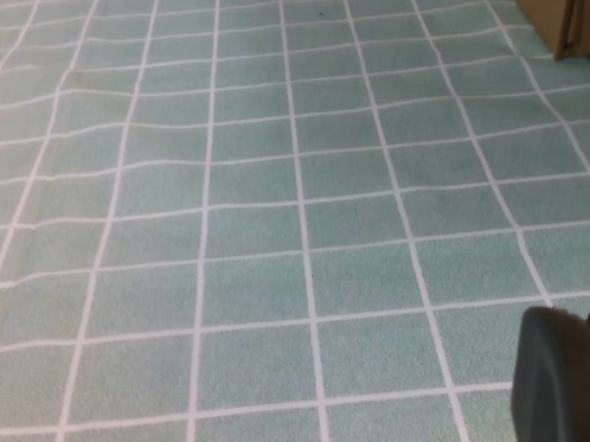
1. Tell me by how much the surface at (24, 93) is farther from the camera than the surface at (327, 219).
About 10.8cm further away.
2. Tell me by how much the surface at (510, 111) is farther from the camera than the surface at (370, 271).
About 8.3cm further away.
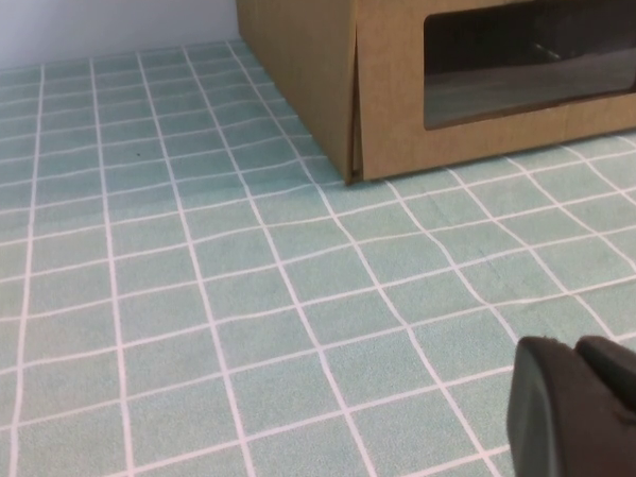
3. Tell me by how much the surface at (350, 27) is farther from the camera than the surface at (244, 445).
About 12.8cm further away.
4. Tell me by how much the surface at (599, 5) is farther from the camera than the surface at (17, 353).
About 14.0cm further away.
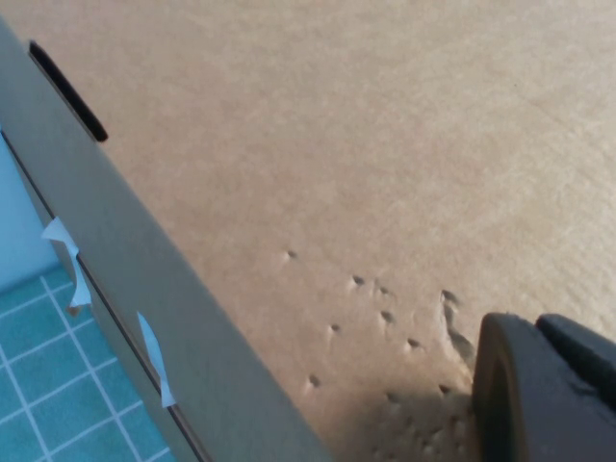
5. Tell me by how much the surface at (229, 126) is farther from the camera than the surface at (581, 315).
About 2.6cm further away.
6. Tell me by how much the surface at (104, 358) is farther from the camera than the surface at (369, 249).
About 28.0cm further away.
